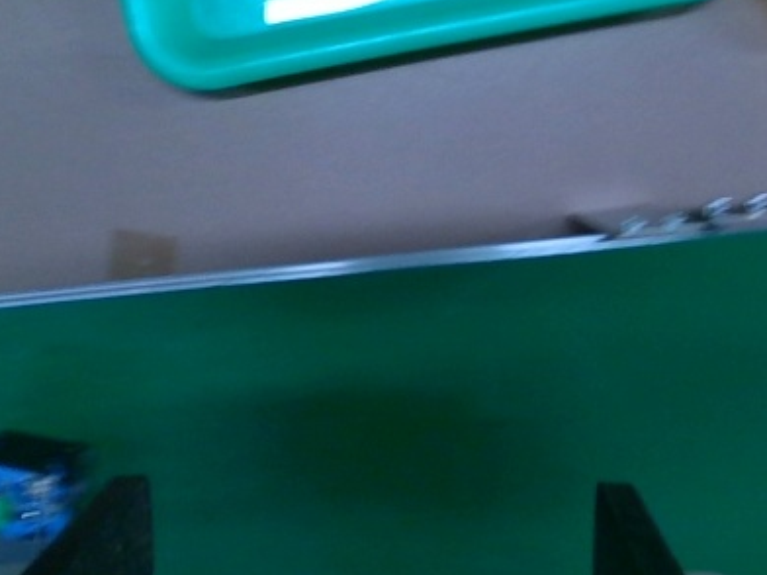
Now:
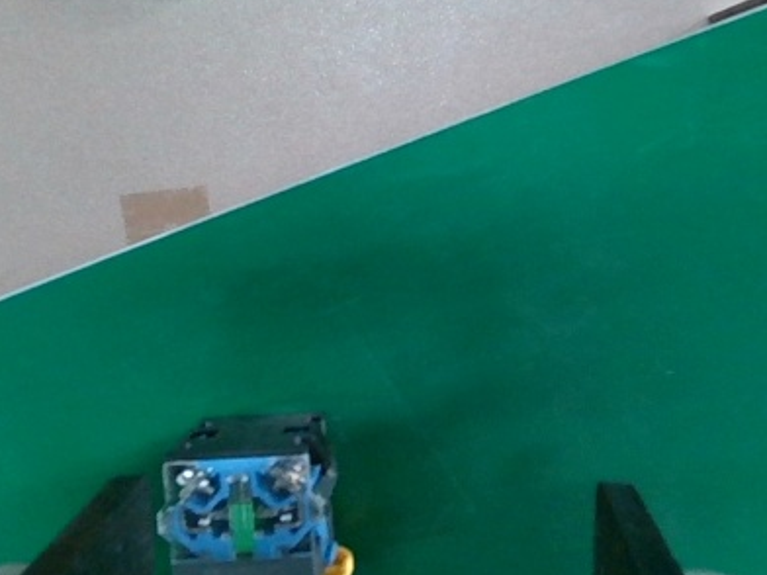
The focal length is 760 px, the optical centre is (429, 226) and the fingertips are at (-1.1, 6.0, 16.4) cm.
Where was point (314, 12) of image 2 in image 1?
[288, 137]
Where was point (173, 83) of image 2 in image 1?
[173, 158]
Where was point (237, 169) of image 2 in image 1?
[204, 232]
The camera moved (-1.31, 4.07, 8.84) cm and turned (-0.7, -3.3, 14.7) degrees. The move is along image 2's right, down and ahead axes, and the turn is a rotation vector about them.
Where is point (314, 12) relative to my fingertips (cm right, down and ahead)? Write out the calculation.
In image 1: (288, 137)
Lens distortion: small
Without the rotation = (288, 137) rotated by (0.7, 3.3, -14.7) degrees = (313, 161)
Shift in y = 161 − 12 = 149 px
Pixels from centre = 161 − 226 = -65 px
Depth = (focal length × move down − pixels from centre × move ahead) / shift = (760 × 4.07 − (-65) × 8.84) / 149 = (3093.2 − (-574.6)) / 149 = 3667.8 / 149 = 24.6 cm
Right of the camera = (x − centre x) × depth / focal length = (314 − 429) × 24.6 / 760 = -3.7 cm
Down from the camera = (y − centre y) × depth / focal length = (12 − 226) × 24.6 / 760 = -6.9 cm
From the fingertips = (right, down, depth) − fingertips = (-3.7, -6.9, 24.6) − (-1.1, 6.0, 16.4) = (-2.6, -12.9, 8.2) cm
Between the fingers? no
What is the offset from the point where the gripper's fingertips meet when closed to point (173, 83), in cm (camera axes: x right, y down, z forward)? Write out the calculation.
In image 1: (173, 158)
Lens distortion: small
Without the rotation = (173, 158) rotated by (0.7, 3.3, -14.7) degrees = (210, 211)
Shift in y = 211 − 83 = 128 px
Pixels from centre = 211 − 226 = -15 px
Depth = (focal length × move down − pixels from centre × move ahead) / shift = (760 × 4.07 − (-15) × 8.84) / 128 = (3093.2 − (-132.6)) / 128 = 3225.8 / 128 = 25.2 cm
Right of the camera = (x − centre x) × depth / focal length = (173 − 429) × 25.2 / 760 = -8.5 cm
Down from the camera = (y − centre y) × depth / focal length = (83 − 226) × 25.2 / 760 = -4.7 cm
From the fingertips = (right, down, depth) − fingertips = (-8.5, -4.7, 25.2) − (-1.1, 6.0, 16.4) = (-7.4, -10.7, 8.8) cm
Between the fingers? no
